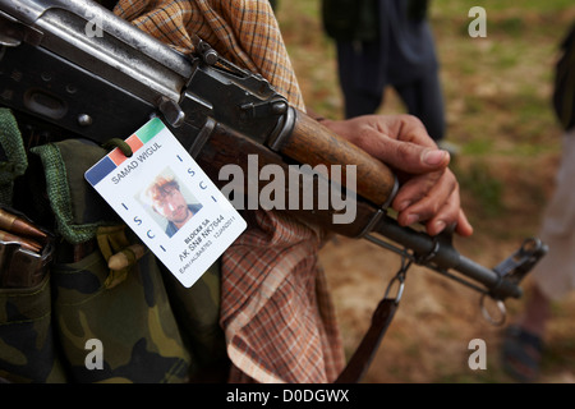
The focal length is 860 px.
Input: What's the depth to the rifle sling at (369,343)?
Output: approx. 0.731 metres
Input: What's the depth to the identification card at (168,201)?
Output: approx. 0.570 metres
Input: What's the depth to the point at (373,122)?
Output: approx. 0.691 metres
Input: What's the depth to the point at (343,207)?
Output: approx. 0.644 metres
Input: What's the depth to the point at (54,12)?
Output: approx. 0.536 metres
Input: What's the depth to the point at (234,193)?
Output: approx. 0.620 metres
